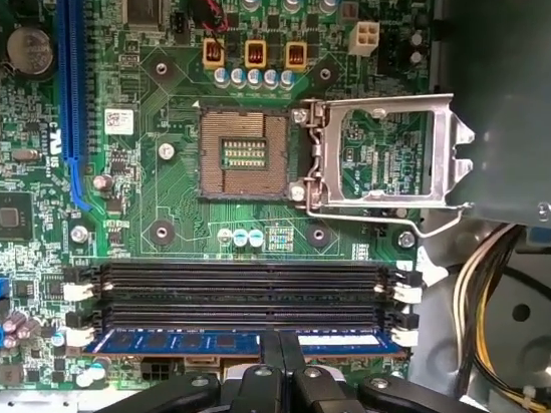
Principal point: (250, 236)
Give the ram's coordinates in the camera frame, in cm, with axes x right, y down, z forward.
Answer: (-3.2, 4.7, 17.5)
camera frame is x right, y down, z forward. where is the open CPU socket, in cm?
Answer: (-0.3, -3.9, 18.4)
